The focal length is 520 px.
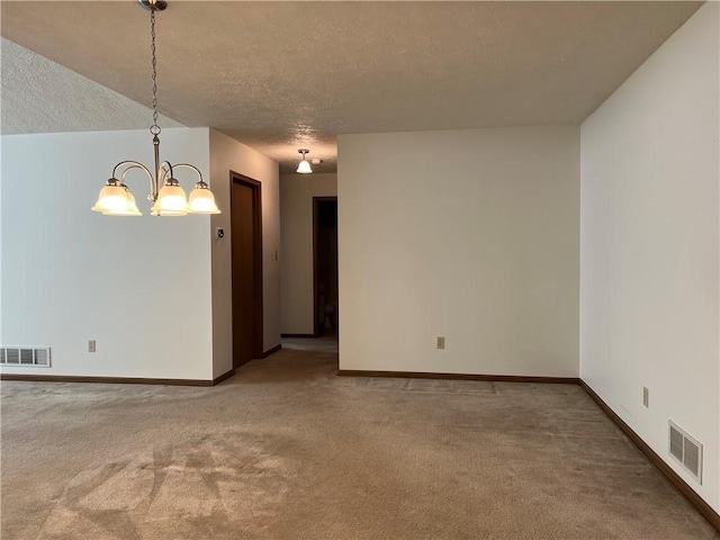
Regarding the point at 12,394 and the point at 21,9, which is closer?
the point at 21,9

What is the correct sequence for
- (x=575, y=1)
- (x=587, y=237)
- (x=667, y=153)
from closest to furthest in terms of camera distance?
1. (x=575, y=1)
2. (x=667, y=153)
3. (x=587, y=237)

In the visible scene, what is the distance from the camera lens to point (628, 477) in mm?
2842

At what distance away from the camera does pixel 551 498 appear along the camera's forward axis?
2594mm

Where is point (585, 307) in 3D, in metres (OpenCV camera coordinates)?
(2.01, 0.34, 4.60)

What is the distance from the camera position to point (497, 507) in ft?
8.24

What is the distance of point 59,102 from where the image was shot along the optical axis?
4.26 meters

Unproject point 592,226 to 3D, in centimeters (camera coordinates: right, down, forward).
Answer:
(196, -37, 437)

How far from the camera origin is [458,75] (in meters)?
3.37

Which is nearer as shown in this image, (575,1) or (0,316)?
(575,1)

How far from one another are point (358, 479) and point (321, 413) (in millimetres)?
1197

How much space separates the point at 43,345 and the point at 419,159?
4108mm

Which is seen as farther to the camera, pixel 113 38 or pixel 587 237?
pixel 587 237

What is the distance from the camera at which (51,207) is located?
199 inches

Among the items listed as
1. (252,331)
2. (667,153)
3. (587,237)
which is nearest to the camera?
(667,153)

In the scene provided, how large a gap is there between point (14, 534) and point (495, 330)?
391 cm

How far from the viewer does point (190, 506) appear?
2.54 m

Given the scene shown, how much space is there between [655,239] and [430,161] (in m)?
2.42

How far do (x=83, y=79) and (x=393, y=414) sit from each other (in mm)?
3435

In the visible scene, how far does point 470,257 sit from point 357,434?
2186 millimetres

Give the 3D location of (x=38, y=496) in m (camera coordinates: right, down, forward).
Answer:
(-1.66, 1.17, 2.66)

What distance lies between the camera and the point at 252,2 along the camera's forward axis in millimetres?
2369

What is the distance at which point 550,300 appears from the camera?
15.9 ft
